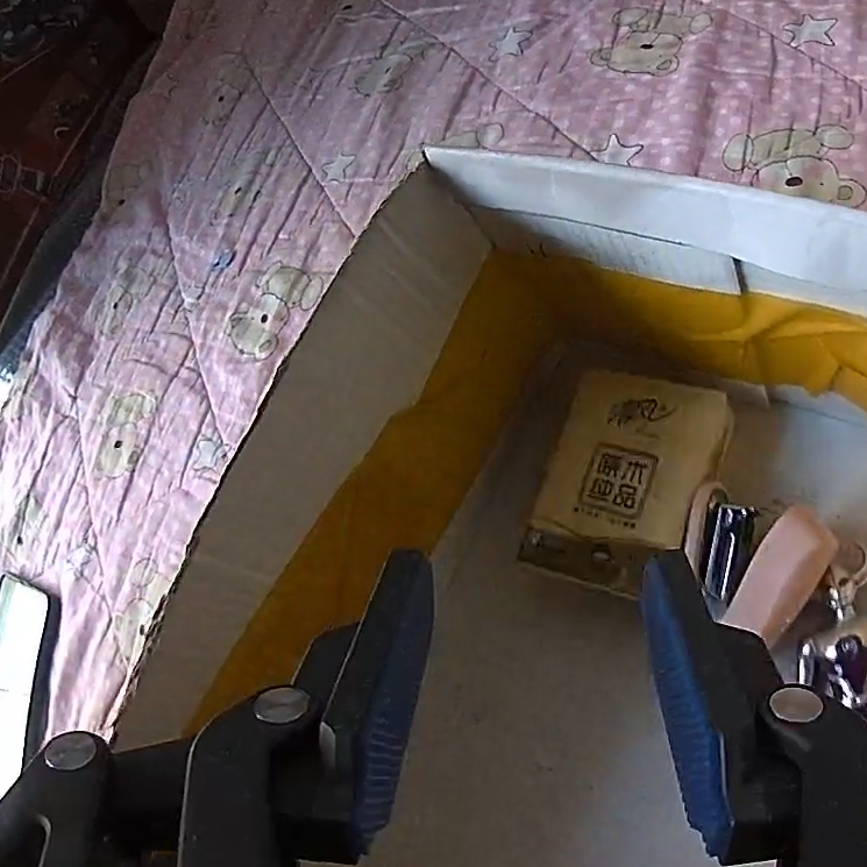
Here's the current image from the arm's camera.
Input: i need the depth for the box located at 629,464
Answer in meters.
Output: 0.237 meters.
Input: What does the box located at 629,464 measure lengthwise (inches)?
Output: 2.9 inches.
